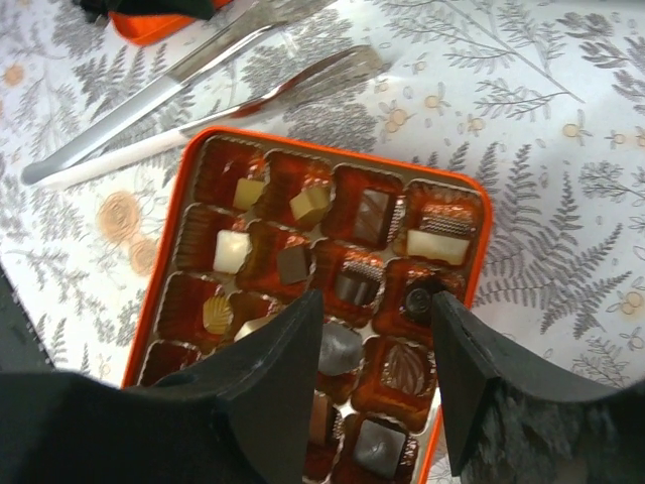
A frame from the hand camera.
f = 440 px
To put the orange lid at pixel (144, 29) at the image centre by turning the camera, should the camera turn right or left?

Left

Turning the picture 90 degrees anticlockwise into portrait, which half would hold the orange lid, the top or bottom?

Bottom

